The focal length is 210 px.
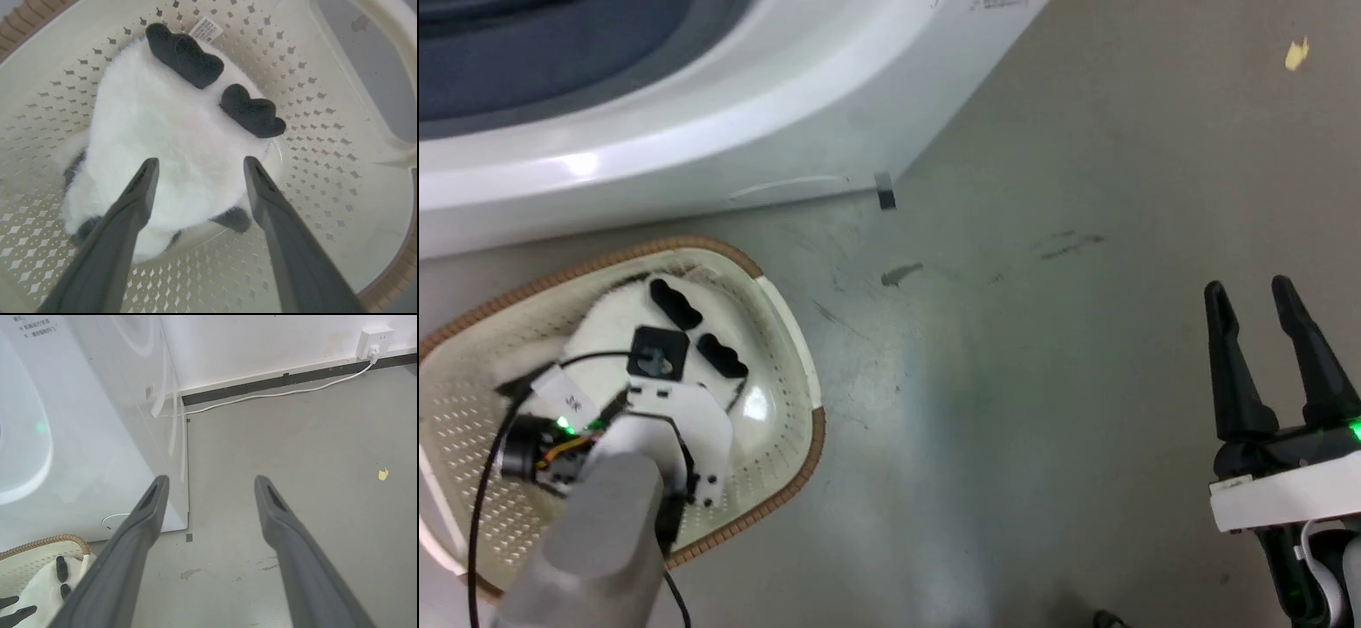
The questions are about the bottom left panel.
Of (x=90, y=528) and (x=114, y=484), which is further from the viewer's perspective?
(x=90, y=528)

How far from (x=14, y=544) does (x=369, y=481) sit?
880 millimetres

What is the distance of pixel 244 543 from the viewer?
485mm

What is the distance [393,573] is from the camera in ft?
1.304

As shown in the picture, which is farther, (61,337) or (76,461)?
(76,461)

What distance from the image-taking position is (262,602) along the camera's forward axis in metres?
0.408

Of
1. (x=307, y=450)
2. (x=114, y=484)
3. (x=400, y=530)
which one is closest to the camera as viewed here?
(x=114, y=484)

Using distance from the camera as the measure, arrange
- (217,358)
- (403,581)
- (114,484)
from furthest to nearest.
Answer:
(217,358), (403,581), (114,484)

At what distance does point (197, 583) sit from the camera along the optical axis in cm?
45.0

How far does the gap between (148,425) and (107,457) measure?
80 mm

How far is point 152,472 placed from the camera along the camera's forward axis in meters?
0.326

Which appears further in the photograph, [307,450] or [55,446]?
[307,450]

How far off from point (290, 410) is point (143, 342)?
1.715 ft

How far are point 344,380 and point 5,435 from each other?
952mm

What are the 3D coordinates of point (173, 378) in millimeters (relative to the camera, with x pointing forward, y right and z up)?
(666, -111, 293)

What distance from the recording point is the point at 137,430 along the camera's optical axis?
28.0cm

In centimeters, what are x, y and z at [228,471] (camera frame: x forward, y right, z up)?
(61.8, 5.6, 0.2)

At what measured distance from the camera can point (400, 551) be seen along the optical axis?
418 mm

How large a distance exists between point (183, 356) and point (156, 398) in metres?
0.394

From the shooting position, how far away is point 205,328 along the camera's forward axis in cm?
65.1

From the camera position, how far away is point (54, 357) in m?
0.187

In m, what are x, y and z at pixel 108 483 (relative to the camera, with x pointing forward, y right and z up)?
(0.335, -0.158, -0.019)

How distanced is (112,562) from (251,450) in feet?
2.005
